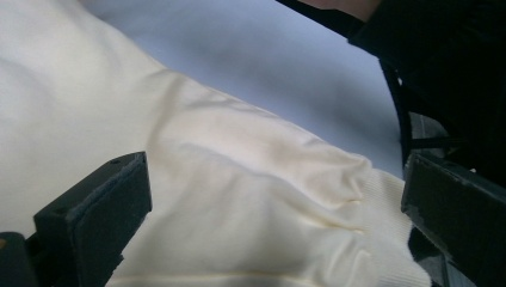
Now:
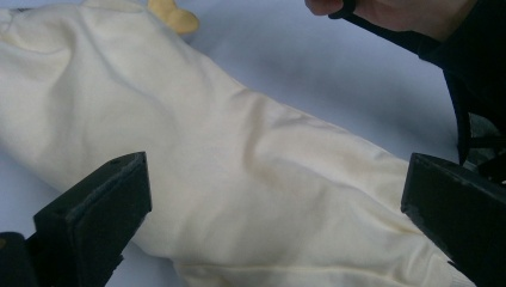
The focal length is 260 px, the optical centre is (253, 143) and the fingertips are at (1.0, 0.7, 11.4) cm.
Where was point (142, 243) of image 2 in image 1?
out of view
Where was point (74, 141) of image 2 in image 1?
out of view
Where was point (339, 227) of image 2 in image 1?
[247, 223]
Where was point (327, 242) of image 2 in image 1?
[228, 241]
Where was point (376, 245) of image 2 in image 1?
[292, 244]
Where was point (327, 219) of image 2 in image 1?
[233, 214]
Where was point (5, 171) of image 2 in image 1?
out of view
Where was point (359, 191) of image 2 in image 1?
[284, 183]
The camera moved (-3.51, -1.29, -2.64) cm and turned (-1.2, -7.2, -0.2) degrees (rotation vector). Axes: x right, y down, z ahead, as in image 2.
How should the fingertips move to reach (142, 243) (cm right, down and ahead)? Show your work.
Same point in image 1: out of view, so can't triangulate
Depth by eye ~ 14.2 cm
Right of the camera = (x - centre x) * depth / focal length = (142 - 253) * 14.2 / 260 = -6.1 cm
Down from the camera = (y - centre y) * depth / focal length = (243 - 143) * 14.2 / 260 = 5.5 cm
From the fingertips = (right, down, depth) - fingertips = (-6.1, 5.5, 14.2) - (1.0, 0.7, 11.4) = (-7.1, 4.8, 2.8) cm
If I closed now, would that point be between the fingertips? no
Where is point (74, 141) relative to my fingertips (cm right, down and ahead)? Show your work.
Same point in image 1: out of view, so can't triangulate
Depth by eye ~ 13.7 cm
Right of the camera = (x - centre x) * depth / focal length = (74 - 253) * 13.7 / 260 = -9.4 cm
Down from the camera = (y - centre y) * depth / focal length = (141 - 143) * 13.7 / 260 = -0.1 cm
From the fingertips = (right, down, depth) - fingertips = (-9.4, -0.1, 13.7) - (1.0, 0.7, 11.4) = (-10.4, -0.8, 2.3) cm
If I closed now, would that point be between the fingertips? no
